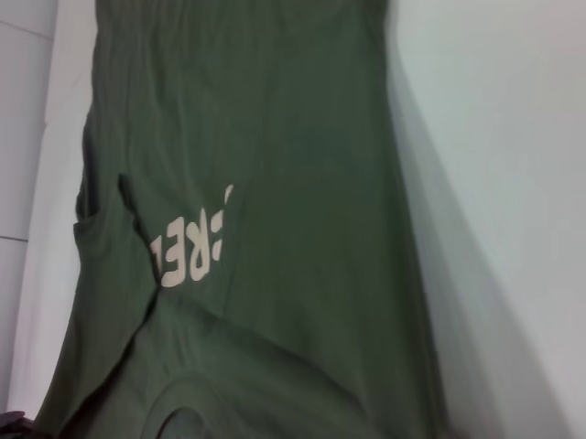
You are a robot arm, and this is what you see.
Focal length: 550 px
[request] What depth does the camera see the shirt located at (274, 182) at in millimeters?
[reply] It's 335 mm away.
[request] How long would a straight line from the shirt located at (274, 182) to the point at (352, 40) be in millimeters?
[reply] Roughly 92 mm.
[request] how far away is the point at (175, 95) from the camera in this shot
Answer in millimeters.
[reply] Maybe 492 mm.
[request] How far into the scene is the point at (204, 26), counting from the camera in millimeters?
[reply] Close to 473 mm.
[request] depth of the point at (352, 40)
Answer in millimeters.
[reply] Its depth is about 307 mm.
[request] For my depth test, please say which of the point at (539, 46) and the point at (278, 422) is the farther object.
[reply] The point at (278, 422), I'd say.
